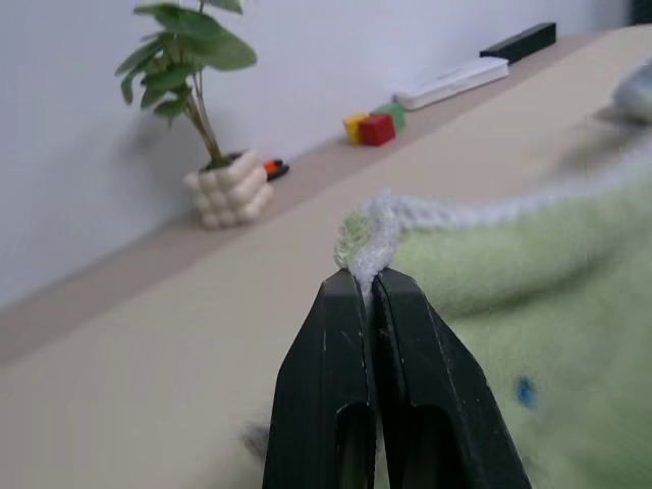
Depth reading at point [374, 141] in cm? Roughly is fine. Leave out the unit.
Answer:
62
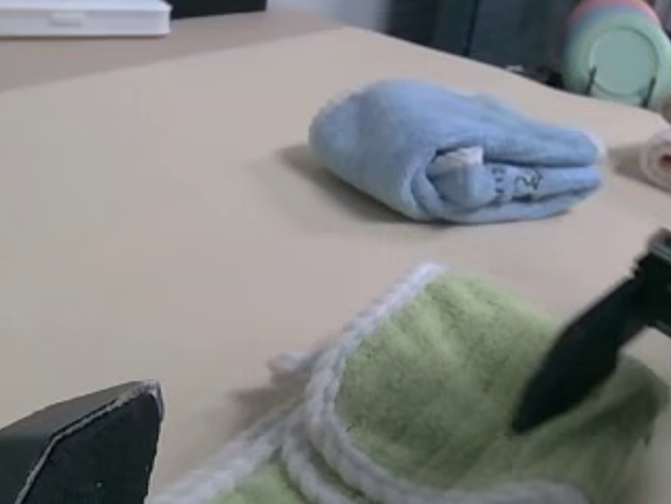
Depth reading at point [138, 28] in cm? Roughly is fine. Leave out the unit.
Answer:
75
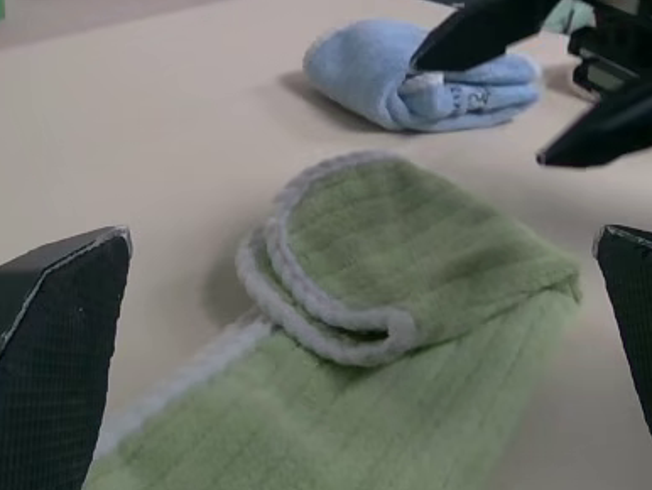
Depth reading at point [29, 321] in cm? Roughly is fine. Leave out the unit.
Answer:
7
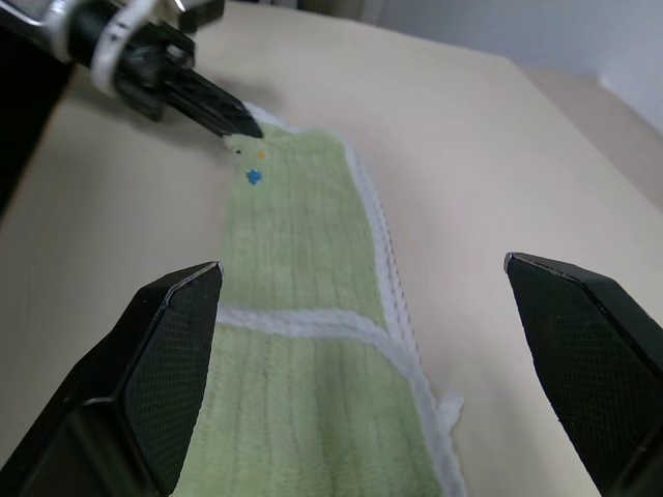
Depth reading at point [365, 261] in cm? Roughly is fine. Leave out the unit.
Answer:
26
